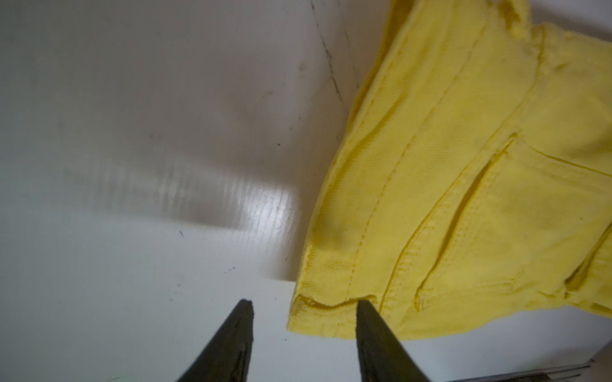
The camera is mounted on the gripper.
Between the spot at (402, 51) and the spot at (382, 277), the more distant from the lens is the spot at (382, 277).
Seen from the camera, the spot at (269, 155) lies at a depth of 0.108 metres.
Of the two, the spot at (142, 231) and the spot at (421, 24), the farther is the spot at (142, 231).
